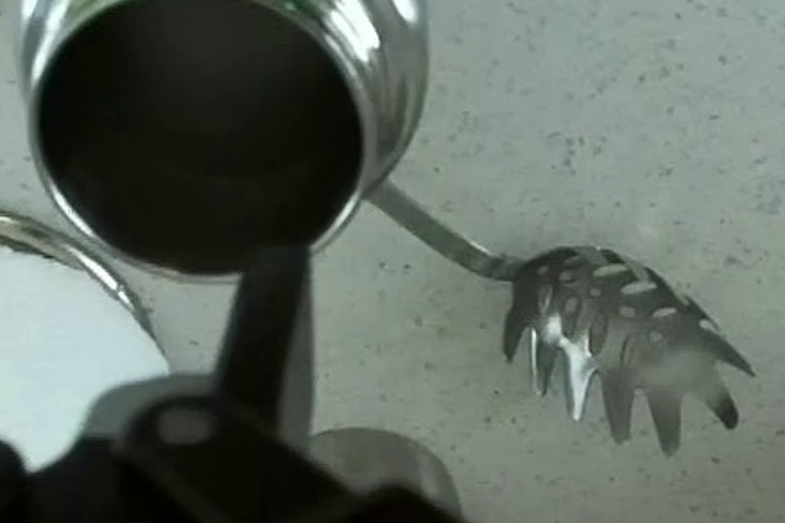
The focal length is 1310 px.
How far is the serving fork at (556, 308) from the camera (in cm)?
44.6
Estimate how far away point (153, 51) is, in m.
0.22
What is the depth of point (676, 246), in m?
0.46
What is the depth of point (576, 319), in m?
0.44
